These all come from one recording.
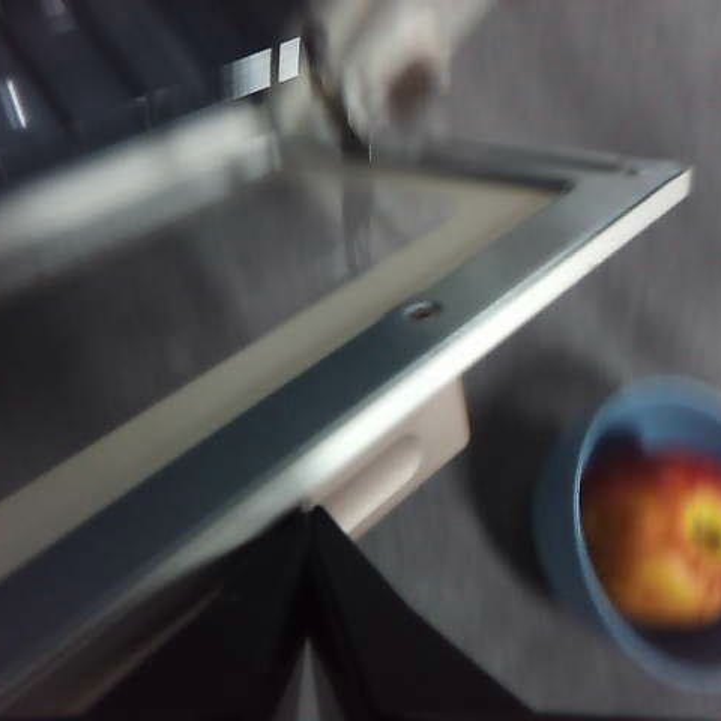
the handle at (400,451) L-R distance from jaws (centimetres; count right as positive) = +2
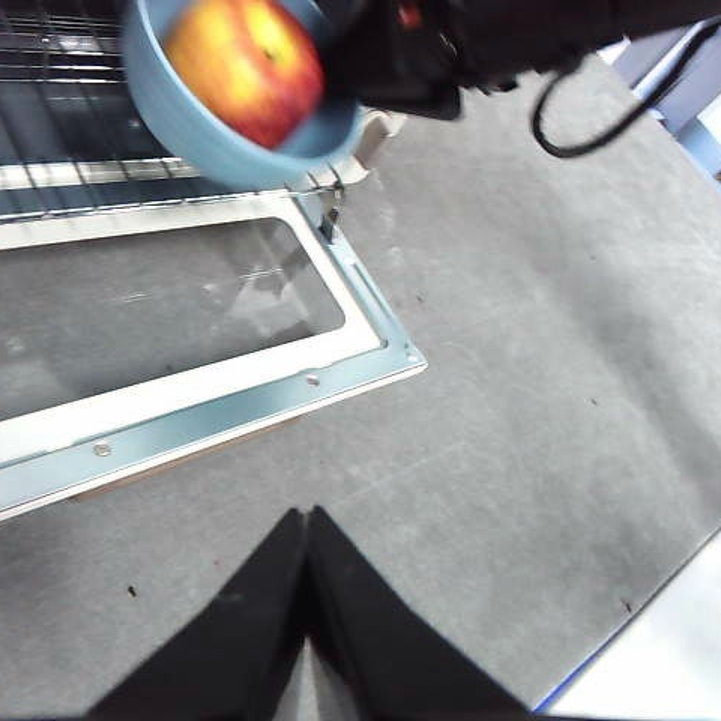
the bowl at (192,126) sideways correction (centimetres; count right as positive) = -5
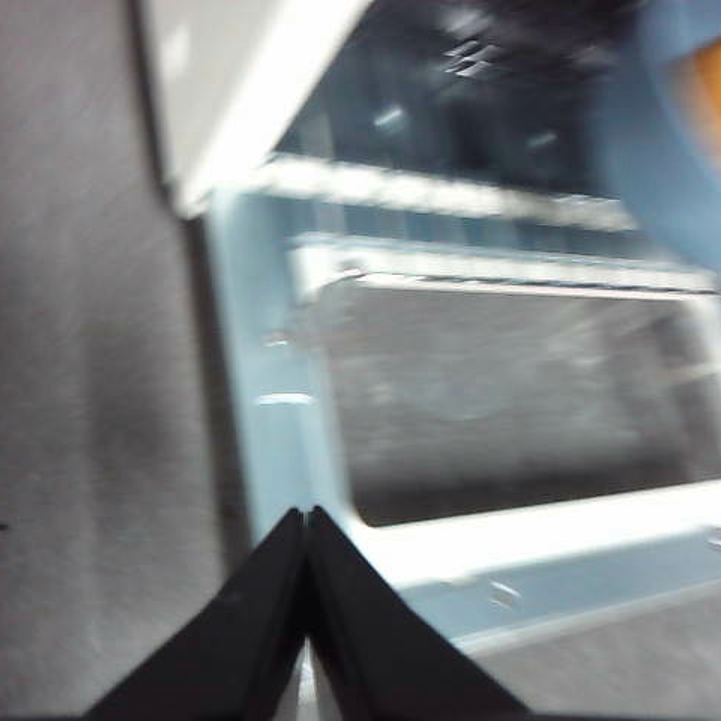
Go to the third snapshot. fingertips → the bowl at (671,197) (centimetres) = 23
